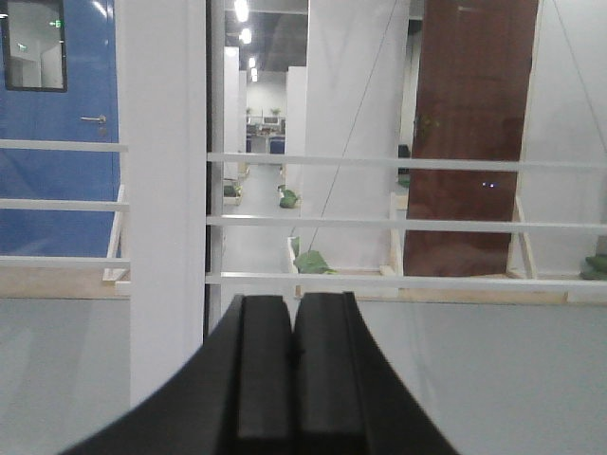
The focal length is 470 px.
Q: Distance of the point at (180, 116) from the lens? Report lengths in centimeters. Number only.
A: 46.4
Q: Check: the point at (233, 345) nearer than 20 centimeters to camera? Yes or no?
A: Yes
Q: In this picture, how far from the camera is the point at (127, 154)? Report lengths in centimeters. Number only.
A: 50.2
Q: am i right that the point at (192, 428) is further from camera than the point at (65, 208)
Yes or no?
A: No
